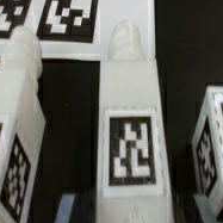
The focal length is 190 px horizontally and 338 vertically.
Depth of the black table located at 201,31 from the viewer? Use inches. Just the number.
5.8
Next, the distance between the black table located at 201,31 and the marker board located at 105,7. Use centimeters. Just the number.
8.0
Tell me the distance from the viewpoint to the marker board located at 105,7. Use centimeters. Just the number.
16.5
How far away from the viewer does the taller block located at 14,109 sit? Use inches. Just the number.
3.7
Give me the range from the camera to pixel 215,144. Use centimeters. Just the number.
8.4
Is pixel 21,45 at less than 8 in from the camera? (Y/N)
Y
